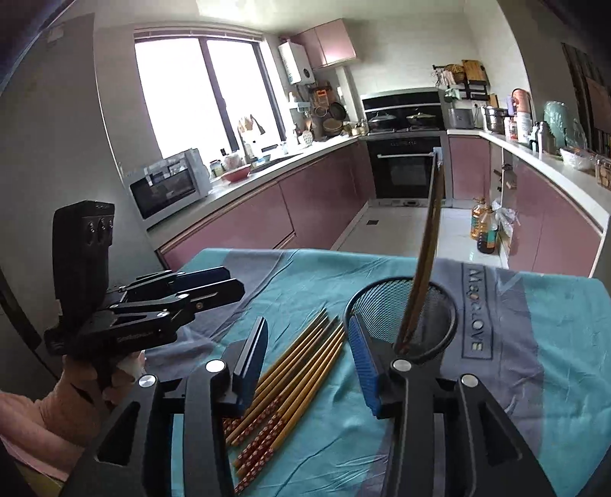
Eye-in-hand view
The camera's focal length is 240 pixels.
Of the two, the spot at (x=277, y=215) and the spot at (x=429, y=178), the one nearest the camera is the spot at (x=277, y=215).
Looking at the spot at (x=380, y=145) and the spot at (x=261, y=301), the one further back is the spot at (x=380, y=145).
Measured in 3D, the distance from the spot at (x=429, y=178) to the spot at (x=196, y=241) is 2.1 m.
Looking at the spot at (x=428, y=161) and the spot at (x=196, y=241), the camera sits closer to the spot at (x=196, y=241).
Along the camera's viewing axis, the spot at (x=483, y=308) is 0.2 m out.
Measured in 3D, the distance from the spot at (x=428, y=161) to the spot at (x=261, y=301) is 2.2 m.
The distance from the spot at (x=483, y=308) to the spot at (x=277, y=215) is 1.1 m.
